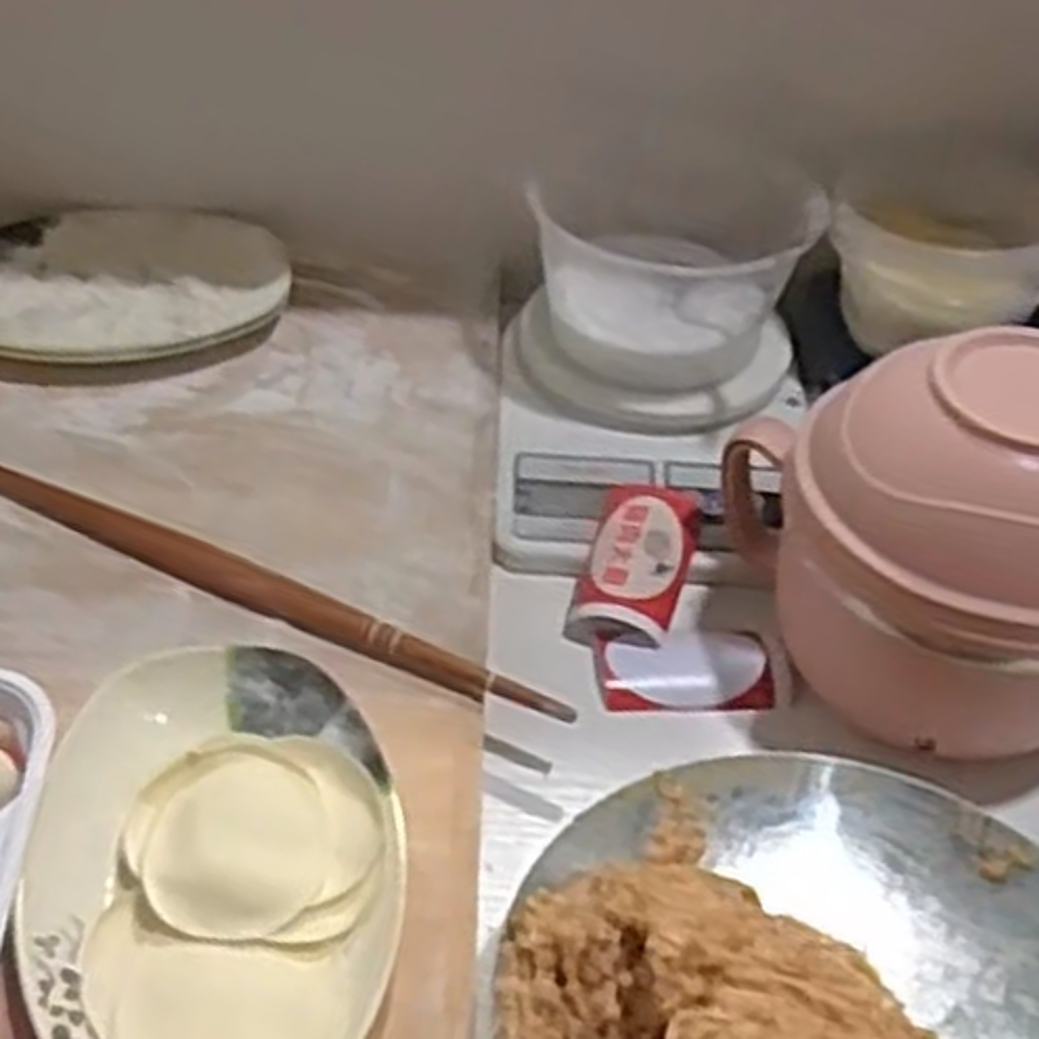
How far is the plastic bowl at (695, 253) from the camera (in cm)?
73.5
